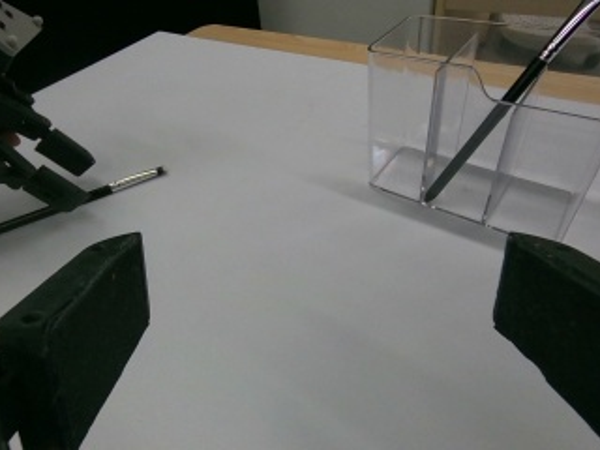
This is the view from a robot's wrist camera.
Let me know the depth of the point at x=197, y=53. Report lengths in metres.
Roughly 0.538 m.
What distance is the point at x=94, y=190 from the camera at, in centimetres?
33.2 cm from the camera.
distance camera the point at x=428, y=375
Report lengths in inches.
The point at x=428, y=375 sits about 7.8 in away.
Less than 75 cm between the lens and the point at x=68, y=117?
Yes
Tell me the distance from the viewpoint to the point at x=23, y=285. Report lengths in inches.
Estimated at 10.7 in.
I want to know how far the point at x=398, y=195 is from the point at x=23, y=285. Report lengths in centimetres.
They're about 26.8 cm apart.
